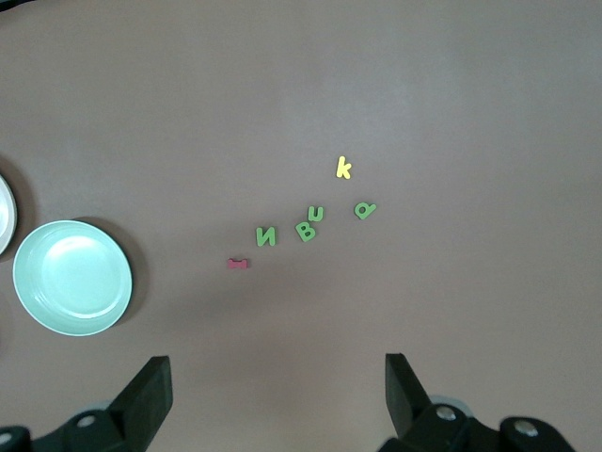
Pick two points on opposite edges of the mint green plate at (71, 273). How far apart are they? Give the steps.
Real size ≈ 19.7 cm
Opposite edges: (72, 220), (72, 334)
Apparent size = 334 − 220 = 114 px
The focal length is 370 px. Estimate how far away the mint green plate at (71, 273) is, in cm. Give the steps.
Distance = focal length × real size ÷ apparent size = 370 × 19.7 ÷ 114 = 63.9 cm
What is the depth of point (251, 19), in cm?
55.3
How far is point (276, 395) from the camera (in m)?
0.654
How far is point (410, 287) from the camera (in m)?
0.616
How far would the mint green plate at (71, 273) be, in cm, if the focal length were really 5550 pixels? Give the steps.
Distance = focal length × real size ÷ apparent size = 5550 × 19.7 ÷ 114 = 959.1 cm
